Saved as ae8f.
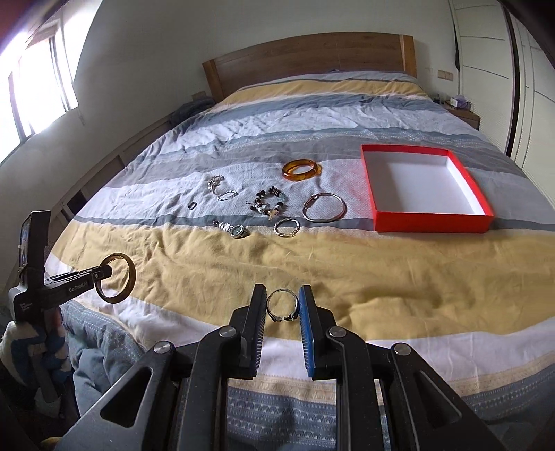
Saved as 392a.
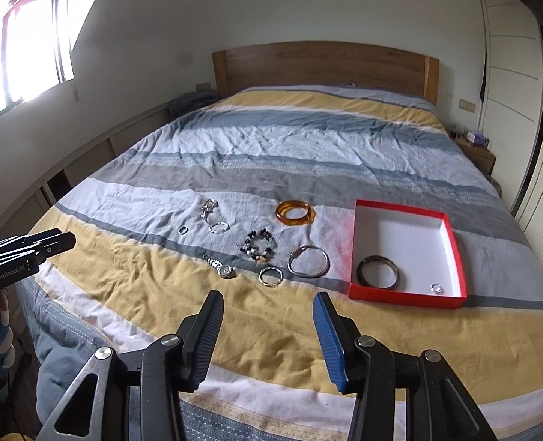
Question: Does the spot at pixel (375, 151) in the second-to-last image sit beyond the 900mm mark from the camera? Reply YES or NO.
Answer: NO

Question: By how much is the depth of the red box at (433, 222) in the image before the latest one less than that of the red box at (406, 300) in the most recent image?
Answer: 51mm

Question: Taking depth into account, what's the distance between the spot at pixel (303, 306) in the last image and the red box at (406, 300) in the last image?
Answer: around 159mm

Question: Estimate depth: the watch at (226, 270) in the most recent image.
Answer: around 384mm

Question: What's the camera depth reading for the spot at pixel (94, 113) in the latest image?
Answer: around 1174mm

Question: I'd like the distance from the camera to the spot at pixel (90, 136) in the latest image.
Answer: around 1203mm

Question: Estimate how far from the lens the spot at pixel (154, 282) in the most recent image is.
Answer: around 366mm

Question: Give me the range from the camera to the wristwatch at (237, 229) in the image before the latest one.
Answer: around 340mm

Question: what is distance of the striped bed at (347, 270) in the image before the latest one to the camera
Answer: around 247mm

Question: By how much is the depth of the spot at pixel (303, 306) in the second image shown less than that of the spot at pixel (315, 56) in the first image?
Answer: 942mm

